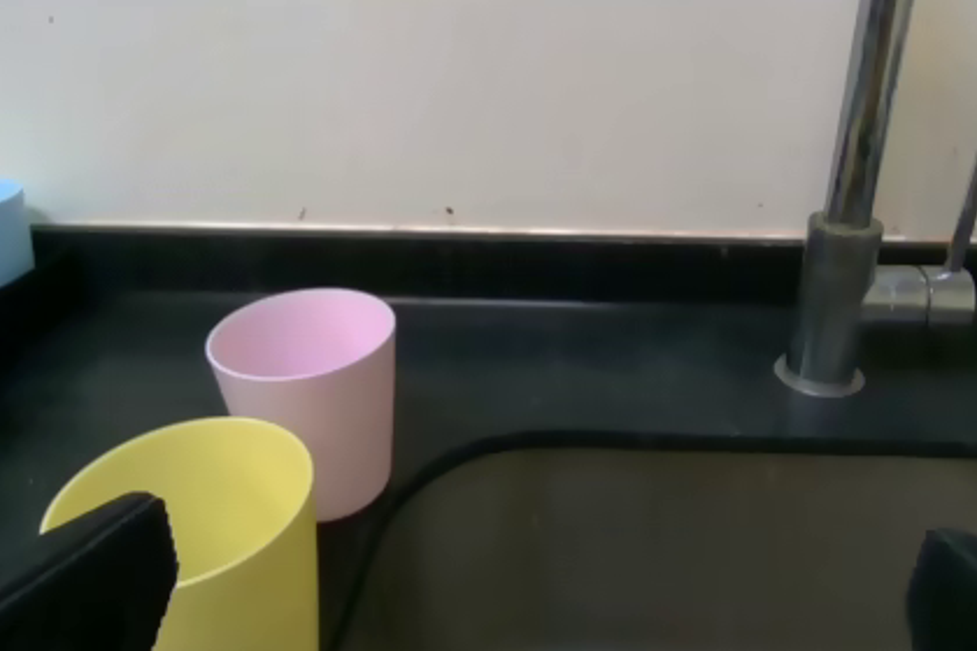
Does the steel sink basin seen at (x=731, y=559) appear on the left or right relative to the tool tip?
right

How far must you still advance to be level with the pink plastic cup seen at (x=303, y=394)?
6.4 inches

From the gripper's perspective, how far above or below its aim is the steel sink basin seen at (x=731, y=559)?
down 7.8 inches

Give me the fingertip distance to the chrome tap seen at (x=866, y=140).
13.2 inches

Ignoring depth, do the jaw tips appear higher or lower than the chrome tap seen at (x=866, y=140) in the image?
lower

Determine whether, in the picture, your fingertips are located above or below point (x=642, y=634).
above

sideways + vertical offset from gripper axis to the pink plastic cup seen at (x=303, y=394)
left 3.7 inches, then down 3.8 inches

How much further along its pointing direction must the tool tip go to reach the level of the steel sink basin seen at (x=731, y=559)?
7.0 inches

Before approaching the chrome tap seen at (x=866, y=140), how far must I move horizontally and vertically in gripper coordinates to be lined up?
right 6.1 inches, then down 1.5 inches

